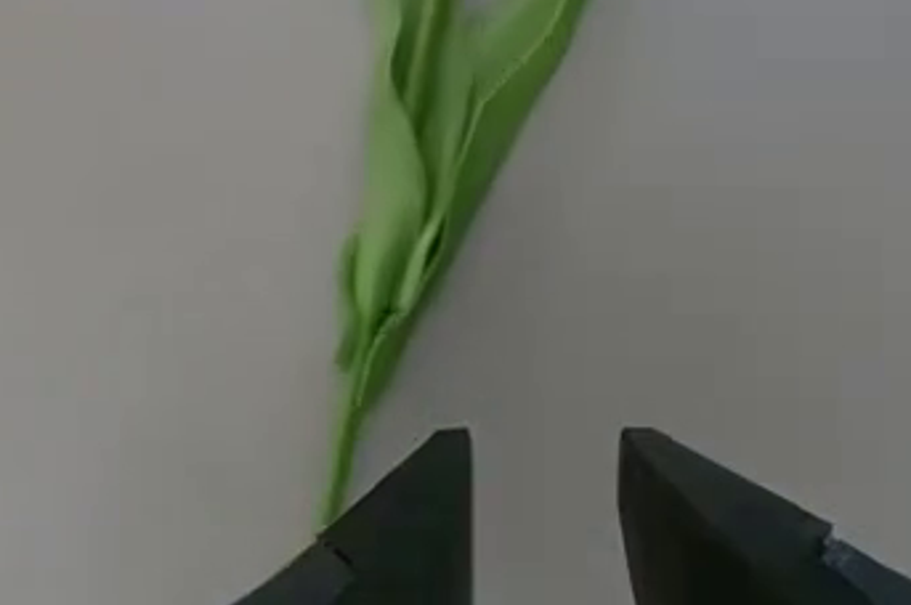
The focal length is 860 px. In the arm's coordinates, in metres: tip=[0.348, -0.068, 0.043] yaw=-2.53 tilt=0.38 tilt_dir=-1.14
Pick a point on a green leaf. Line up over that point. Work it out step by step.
Green leaf: at (410, 165)
Spot straight below the gripper: (506, 445)
Offset right in the image ≈ -0.017 m
Offset up in the image ≈ 0.049 m
Image right, in the arm's axes = (cos(yaw), sin(yaw)) = (cos(-2.53), sin(-2.53)) = (-0.819, -0.574)
Image up, in the arm's axes = (-sin(yaw), cos(yaw)) = (0.574, -0.819)
Move = offset right × image right + offset up × image up = -0.017 × (-0.819, -0.574) + 0.049 × (0.574, -0.819) = (0.042, -0.030) m
Target = tip + move = (0.348, -0.068) + (0.042, -0.030) = (0.390, -0.098) m
Distance to move = √(0.042² + (-0.030)²) = 0.052 m
Lined up before moving (within 0.02 m)? 0.052 ≥ 0.02, so no
